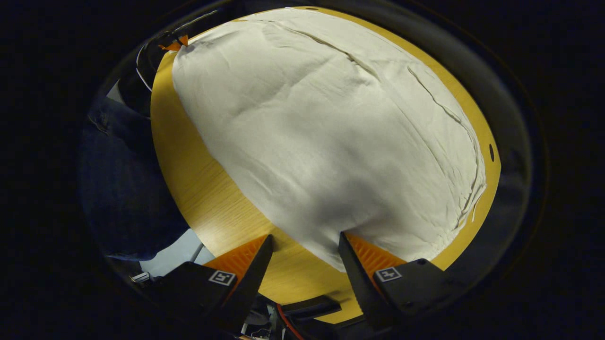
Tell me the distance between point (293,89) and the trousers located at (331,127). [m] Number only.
0.059

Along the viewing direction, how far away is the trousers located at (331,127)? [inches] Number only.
5.0

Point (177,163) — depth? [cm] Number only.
13.5

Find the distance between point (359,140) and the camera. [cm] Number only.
12.5

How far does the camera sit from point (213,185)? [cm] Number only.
13.4

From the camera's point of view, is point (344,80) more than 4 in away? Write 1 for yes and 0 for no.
1

